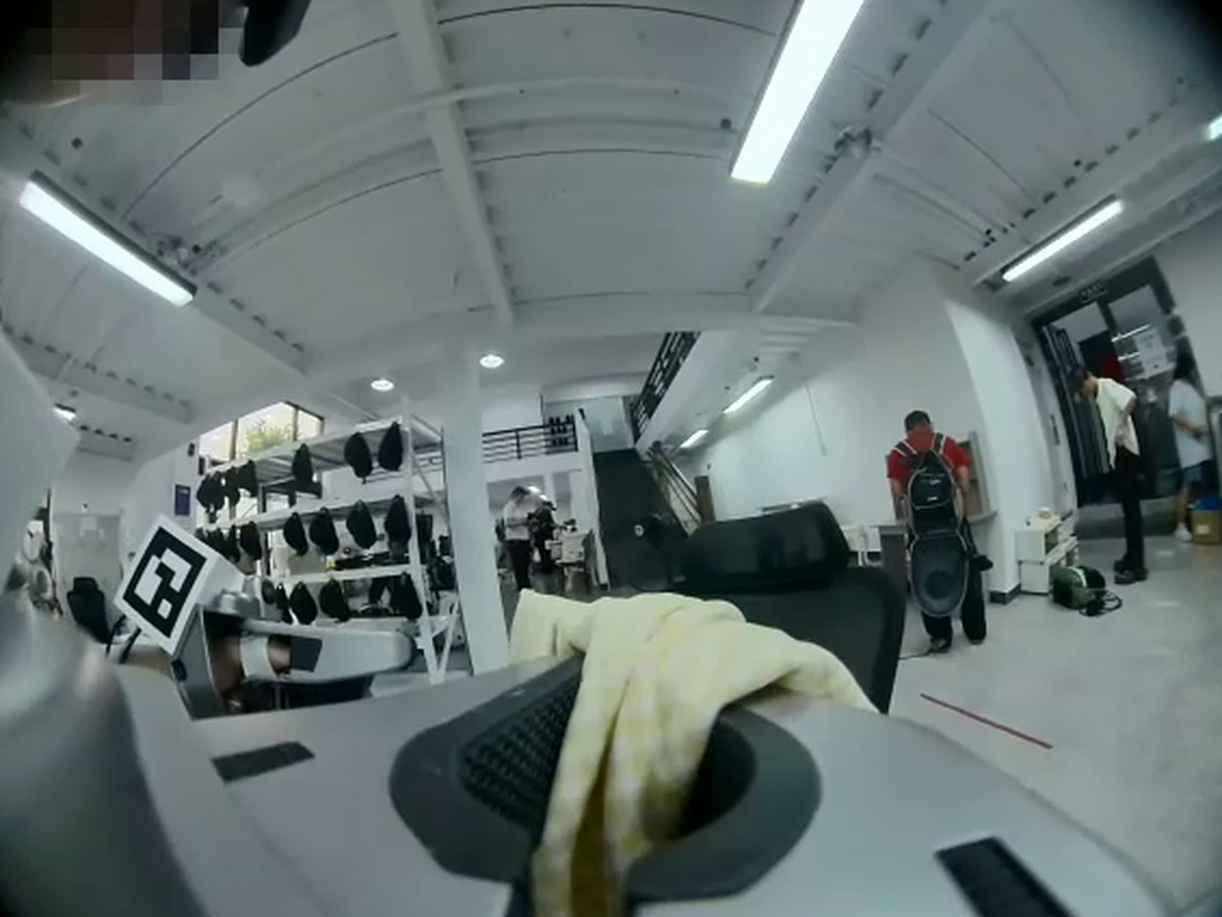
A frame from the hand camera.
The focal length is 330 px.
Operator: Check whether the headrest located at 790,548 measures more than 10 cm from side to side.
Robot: Yes
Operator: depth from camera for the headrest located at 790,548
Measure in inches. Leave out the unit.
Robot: 24.3
